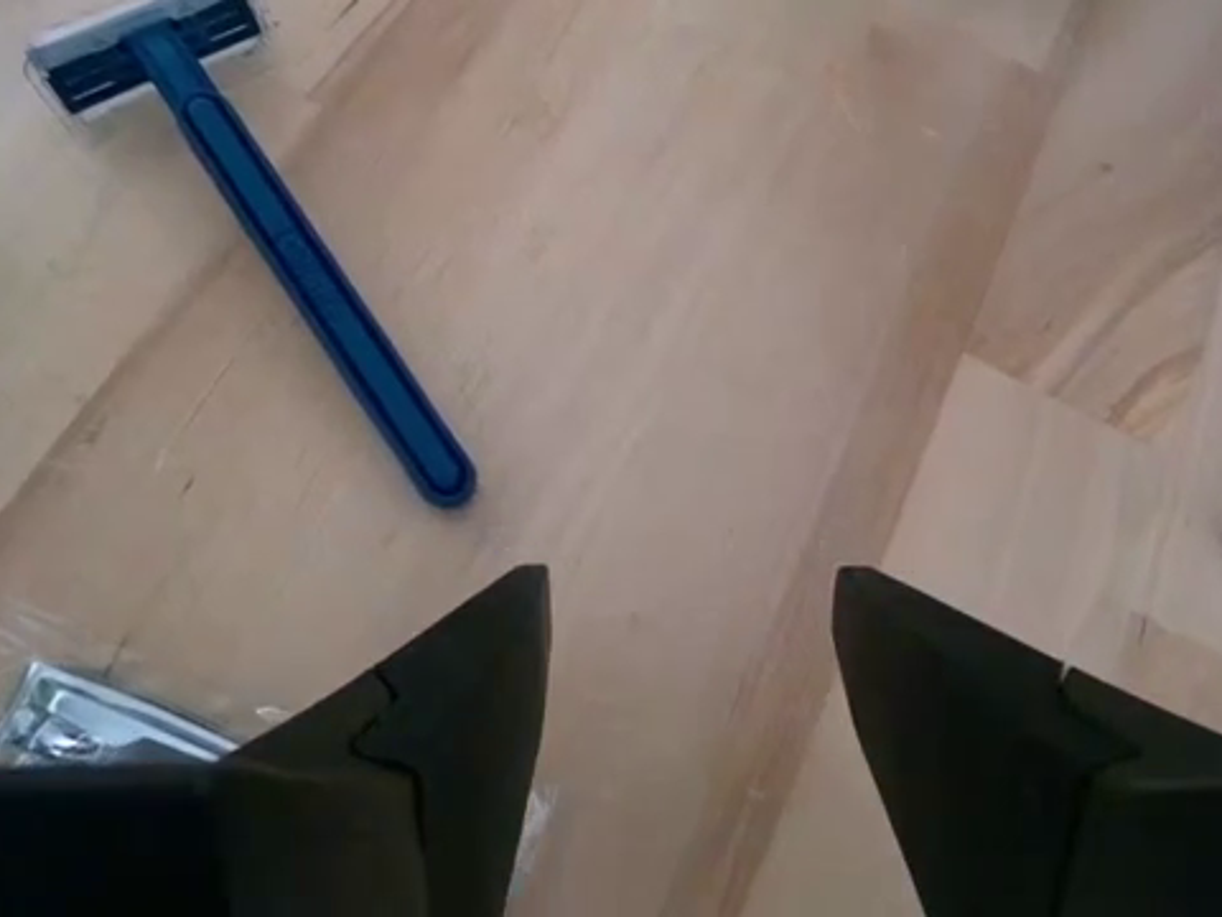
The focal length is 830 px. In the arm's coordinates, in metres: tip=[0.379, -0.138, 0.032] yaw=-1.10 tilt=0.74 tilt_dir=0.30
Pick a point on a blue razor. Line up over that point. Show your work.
Blue razor: at (273, 243)
Spot straight below the gripper: (653, 652)
Offset right in the image ~ -0.069 m
Offset up in the image ~ 0.068 m
Image right, in the arm's axes = (cos(yaw), sin(yaw)) = (cos(-1.10), sin(-1.10)) = (0.454, -0.891)
Image up, in the arm's axes = (-sin(yaw), cos(yaw)) = (0.891, 0.454)
Move = offset right * image right + offset up * image up = -0.069 * (0.454, -0.891) + 0.068 * (0.891, 0.454) = (0.029, 0.092) m
New position = tip + move = (0.379, -0.138) + (0.029, 0.092) = (0.408, -0.046) m
Distance to move = sqrt(0.029**2 + 0.092**2) = 0.096 m
Lined up to begin with (within 0.02 m)? 0.096 >= 0.02, so no
